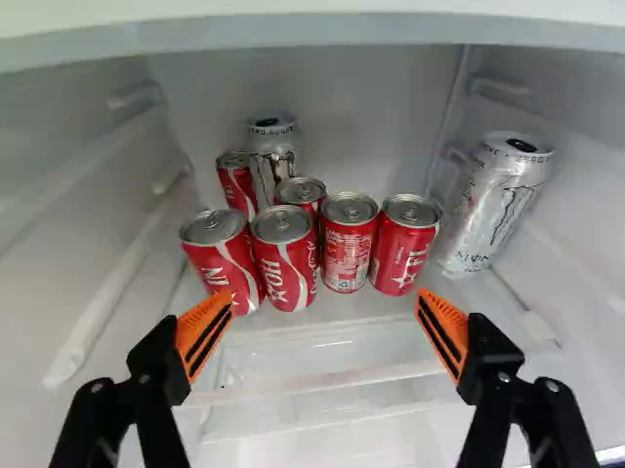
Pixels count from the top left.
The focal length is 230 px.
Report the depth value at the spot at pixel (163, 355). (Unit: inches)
4.4 inches
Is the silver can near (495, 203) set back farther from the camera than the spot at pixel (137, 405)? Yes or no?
yes
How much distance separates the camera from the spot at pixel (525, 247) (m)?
0.242 metres
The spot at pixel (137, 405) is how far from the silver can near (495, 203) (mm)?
278 millimetres
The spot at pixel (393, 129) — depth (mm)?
336 millimetres
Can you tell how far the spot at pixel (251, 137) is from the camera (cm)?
25.7 centimetres
